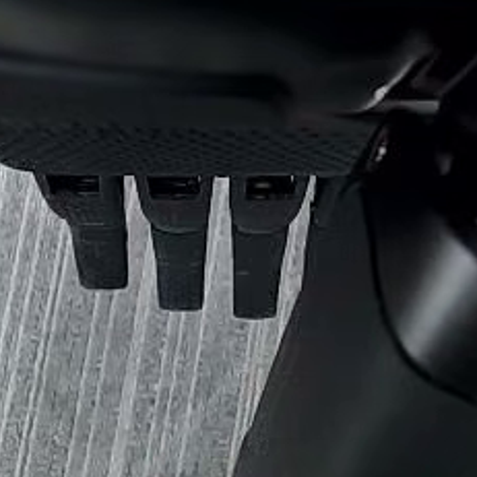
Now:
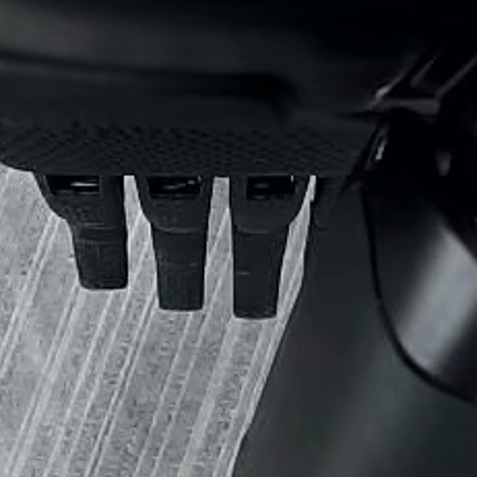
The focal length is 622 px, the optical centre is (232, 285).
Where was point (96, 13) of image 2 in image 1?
on the gripper
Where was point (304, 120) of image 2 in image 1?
on the gripper
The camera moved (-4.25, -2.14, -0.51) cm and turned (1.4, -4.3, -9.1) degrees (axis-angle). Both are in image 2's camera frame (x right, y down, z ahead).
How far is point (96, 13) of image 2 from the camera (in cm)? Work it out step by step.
Same point in image 1: it moves with the camera, so can't triangulate
Depth by eye ≈ 5.0 cm
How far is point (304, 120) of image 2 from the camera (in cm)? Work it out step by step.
Same point in image 1: it moves with the camera, so can't triangulate
Depth by eye ≈ 6.6 cm
